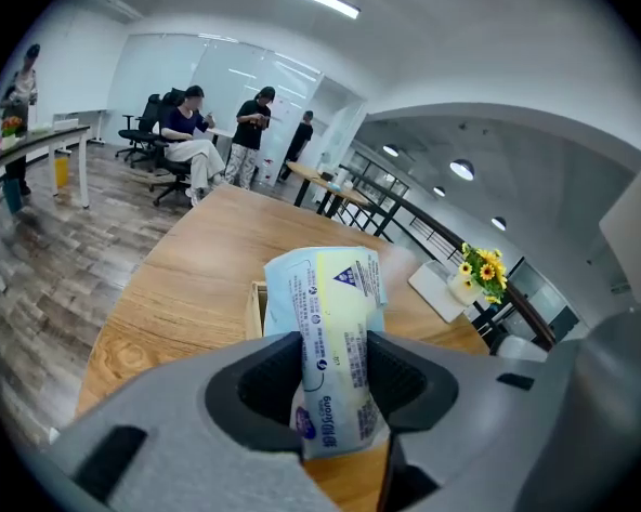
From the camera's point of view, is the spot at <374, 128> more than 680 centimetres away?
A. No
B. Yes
A

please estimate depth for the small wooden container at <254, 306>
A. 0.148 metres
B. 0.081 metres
A

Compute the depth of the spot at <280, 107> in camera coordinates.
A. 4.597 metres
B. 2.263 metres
B

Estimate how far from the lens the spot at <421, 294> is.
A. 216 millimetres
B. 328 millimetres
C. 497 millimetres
C

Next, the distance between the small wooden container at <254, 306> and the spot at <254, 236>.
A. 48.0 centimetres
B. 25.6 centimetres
B

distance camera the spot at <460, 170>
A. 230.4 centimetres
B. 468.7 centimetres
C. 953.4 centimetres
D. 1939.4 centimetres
A

